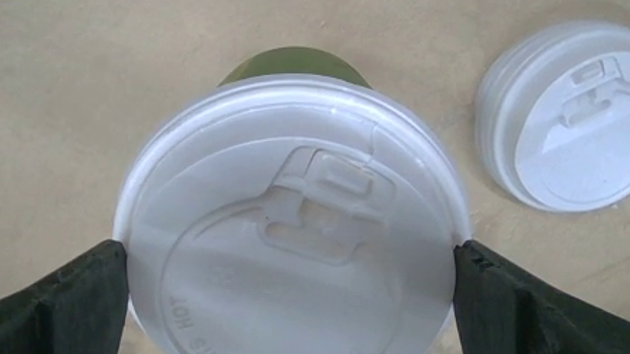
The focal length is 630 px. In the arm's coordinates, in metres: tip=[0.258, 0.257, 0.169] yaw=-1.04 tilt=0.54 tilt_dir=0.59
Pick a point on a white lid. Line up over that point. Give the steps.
White lid: at (295, 220)
Going straight down, the gripper lands at: (289, 252)
Error right in the image: about 0.001 m
Error up in the image: about 0.010 m
Image right, in the arm's axes = (cos(yaw), sin(yaw)) = (cos(-1.04), sin(-1.04)) = (0.506, -0.862)
Image up, in the arm's axes = (-sin(yaw), cos(yaw)) = (0.862, 0.506)
Move = error right * image right + error up * image up = 0.001 * (0.506, -0.862) + 0.010 * (0.862, 0.506) = (0.009, 0.004) m
Target = tip + move = (0.258, 0.257) + (0.009, 0.004) = (0.267, 0.261) m
Length of the move = sqrt(0.009^2 + 0.004^2) = 0.010 m
Lined up already (within 0.02 m)? 0.010 < 0.02, so yes
